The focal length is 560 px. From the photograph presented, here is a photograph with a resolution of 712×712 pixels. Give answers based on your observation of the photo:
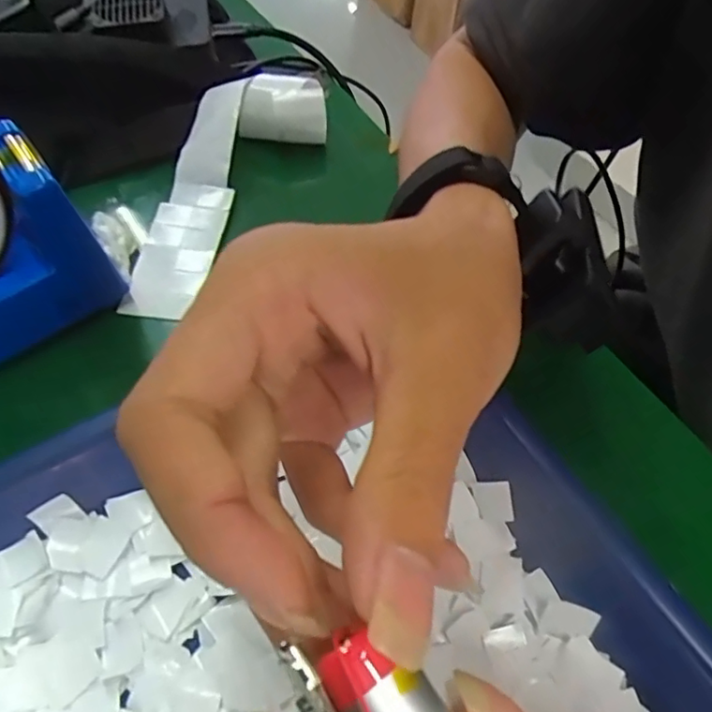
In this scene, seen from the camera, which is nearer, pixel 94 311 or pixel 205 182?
pixel 94 311

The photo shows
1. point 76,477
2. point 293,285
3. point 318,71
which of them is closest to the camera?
point 293,285

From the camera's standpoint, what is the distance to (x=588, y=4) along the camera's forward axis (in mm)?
238

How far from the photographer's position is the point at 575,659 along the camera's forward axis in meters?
0.196

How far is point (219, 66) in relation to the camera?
1.166 ft

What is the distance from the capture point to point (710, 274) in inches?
9.11

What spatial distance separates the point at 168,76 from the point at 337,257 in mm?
273

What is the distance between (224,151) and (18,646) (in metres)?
0.261

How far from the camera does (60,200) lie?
0.750ft

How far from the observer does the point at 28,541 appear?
0.213 metres

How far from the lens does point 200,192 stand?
12.62 inches

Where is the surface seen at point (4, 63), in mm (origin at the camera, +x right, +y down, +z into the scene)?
(-190, -159, 305)

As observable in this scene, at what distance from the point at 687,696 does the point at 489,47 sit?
0.984 ft

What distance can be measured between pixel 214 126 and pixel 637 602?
0.320 meters

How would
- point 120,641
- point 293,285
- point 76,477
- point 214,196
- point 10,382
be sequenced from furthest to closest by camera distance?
point 214,196 > point 10,382 > point 76,477 > point 120,641 > point 293,285

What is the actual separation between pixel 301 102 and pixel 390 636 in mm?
319

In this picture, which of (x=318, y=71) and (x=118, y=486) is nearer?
(x=118, y=486)

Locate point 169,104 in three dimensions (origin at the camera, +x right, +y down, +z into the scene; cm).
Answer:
(-11.2, -15.1, 33.7)

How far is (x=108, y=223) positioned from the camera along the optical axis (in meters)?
0.295

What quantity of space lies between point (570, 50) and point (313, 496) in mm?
231

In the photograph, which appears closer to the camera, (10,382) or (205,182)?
(10,382)

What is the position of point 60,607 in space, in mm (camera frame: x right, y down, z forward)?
(-108, 92, 206)

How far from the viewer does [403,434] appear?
0.112m
